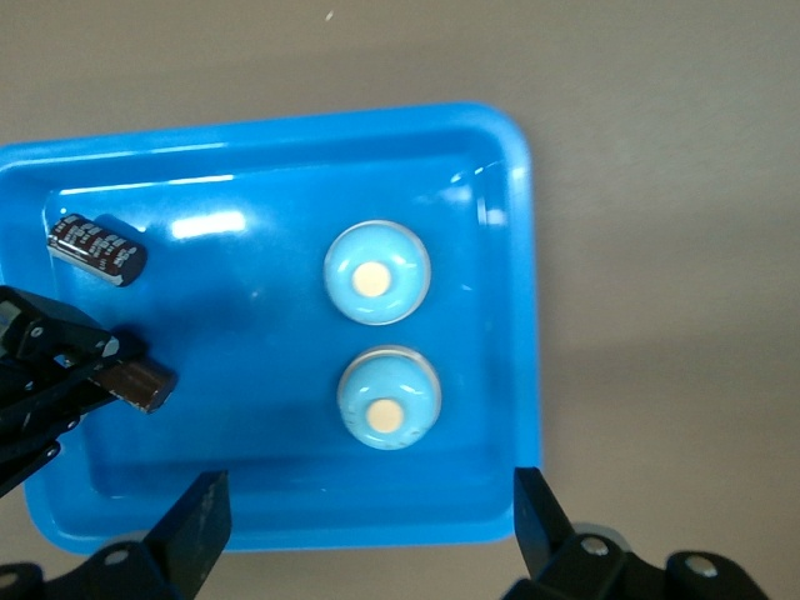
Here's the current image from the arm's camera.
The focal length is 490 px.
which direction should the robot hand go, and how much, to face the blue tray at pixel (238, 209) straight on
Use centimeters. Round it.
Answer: About 9 centimeters left and 10 centimeters up.
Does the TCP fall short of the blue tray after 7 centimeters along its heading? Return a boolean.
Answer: True
